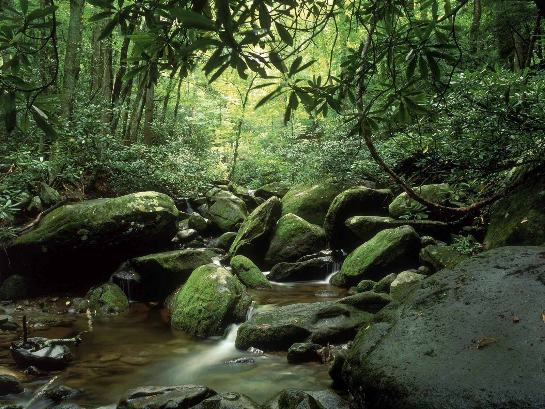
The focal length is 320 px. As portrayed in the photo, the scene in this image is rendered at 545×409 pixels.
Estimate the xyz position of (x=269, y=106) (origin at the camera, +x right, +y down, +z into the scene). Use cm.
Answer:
(-15, -460, 1491)

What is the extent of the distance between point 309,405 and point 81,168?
7993 mm

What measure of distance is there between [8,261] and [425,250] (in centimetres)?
815

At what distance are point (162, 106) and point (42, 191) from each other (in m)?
13.7

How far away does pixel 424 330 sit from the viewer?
258 centimetres

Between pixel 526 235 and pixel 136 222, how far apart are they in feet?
22.6

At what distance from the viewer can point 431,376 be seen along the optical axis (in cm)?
208

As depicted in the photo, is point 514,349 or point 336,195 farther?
point 336,195

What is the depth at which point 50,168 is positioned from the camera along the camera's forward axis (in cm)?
674

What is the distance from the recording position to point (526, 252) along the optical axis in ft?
9.80

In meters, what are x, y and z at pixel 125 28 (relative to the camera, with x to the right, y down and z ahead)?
(-0.84, -1.00, 1.80)

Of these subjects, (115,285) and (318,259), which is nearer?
(115,285)

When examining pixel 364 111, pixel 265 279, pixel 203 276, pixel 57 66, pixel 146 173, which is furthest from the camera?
pixel 146 173

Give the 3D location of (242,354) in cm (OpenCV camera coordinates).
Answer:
(-42, 209, 441)

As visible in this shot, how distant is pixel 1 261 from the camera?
21.3 ft

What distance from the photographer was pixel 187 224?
11312 millimetres

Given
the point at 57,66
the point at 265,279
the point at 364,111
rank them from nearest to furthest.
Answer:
the point at 57,66 < the point at 364,111 < the point at 265,279

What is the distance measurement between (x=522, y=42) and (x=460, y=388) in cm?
648

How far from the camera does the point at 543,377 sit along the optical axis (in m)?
1.85

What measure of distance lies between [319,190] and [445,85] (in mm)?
8796

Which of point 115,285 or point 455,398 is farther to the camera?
point 115,285

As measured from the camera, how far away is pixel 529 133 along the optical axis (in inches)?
126

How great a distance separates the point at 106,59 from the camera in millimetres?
11195
